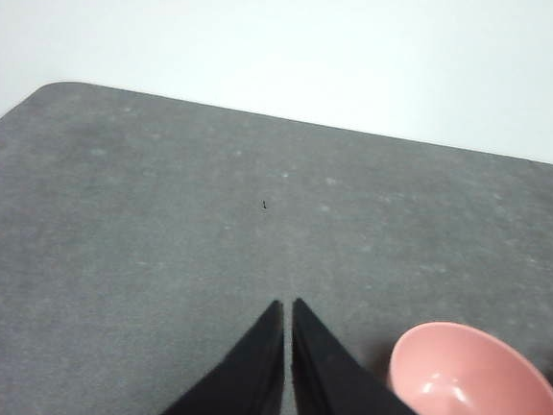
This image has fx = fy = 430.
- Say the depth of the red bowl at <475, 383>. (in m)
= 0.335
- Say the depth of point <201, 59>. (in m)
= 0.684
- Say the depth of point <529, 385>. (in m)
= 0.312
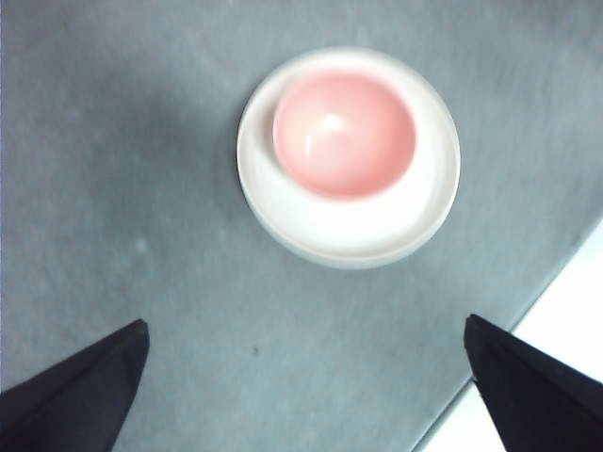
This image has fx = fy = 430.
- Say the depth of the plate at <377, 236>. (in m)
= 0.389
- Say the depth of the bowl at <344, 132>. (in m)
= 0.406
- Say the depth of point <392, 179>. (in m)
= 0.360
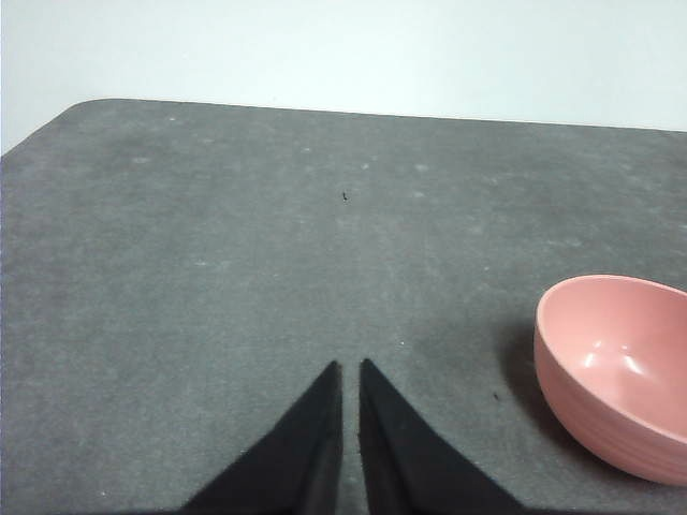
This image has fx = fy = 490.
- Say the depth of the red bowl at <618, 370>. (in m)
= 0.289
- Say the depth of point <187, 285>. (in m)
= 0.336
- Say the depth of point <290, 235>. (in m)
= 0.405
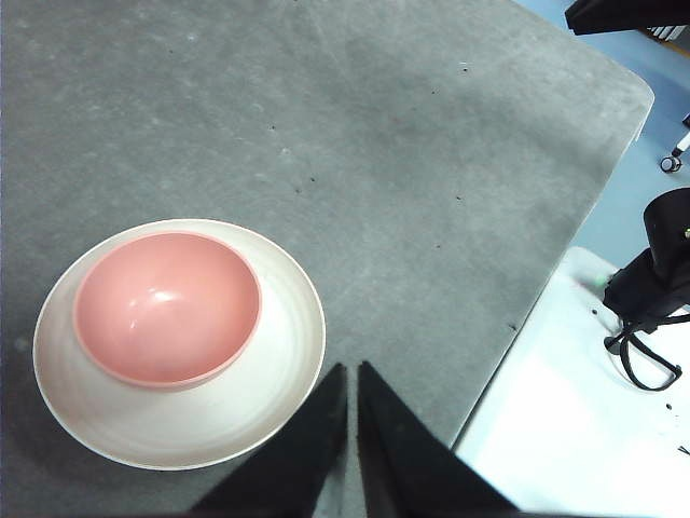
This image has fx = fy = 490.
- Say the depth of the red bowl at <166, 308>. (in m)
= 0.386
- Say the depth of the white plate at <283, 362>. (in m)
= 0.385
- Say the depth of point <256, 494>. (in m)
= 0.070
